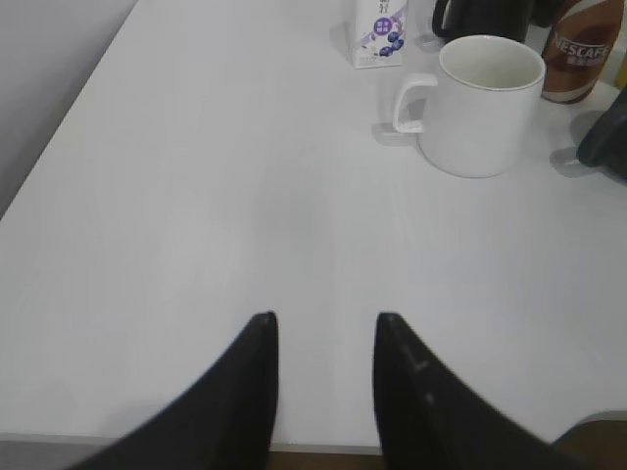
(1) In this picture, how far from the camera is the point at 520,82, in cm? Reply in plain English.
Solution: The distance between the camera and the point at 520,82 comes out to 39.4 cm.
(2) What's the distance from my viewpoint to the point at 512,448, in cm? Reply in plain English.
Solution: Measured from the camera, the point at 512,448 is 6.5 cm away.
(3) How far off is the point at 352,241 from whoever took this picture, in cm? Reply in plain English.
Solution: The camera depth at the point at 352,241 is 36.4 cm.
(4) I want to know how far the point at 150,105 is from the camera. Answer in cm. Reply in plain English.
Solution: The photo places the point at 150,105 at a depth of 48.8 cm.
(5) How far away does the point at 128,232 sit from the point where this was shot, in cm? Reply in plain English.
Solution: Measured from the camera, the point at 128,232 is 37.4 cm away.
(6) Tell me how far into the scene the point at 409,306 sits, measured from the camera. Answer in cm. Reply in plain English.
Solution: Along the camera's viewing axis, the point at 409,306 is 32.5 cm out.
